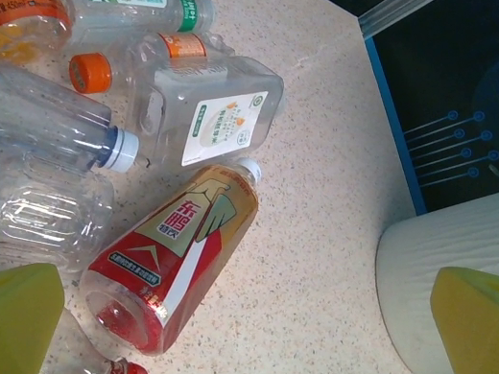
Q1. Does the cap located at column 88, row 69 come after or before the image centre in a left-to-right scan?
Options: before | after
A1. before

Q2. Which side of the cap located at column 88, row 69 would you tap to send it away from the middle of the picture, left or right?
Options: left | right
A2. right

